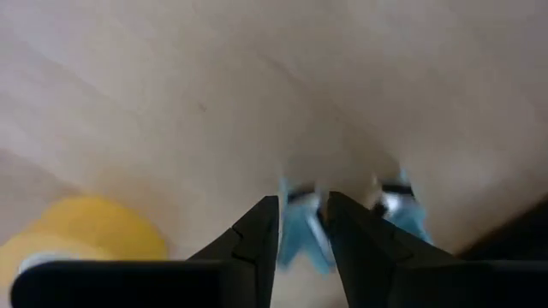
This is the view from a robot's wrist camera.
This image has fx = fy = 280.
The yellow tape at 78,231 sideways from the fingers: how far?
0.09 metres left.
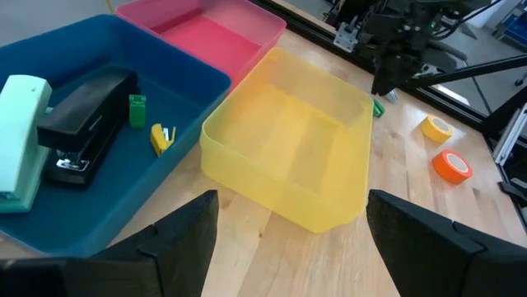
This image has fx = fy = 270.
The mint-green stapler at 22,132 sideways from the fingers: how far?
0.21 metres left.
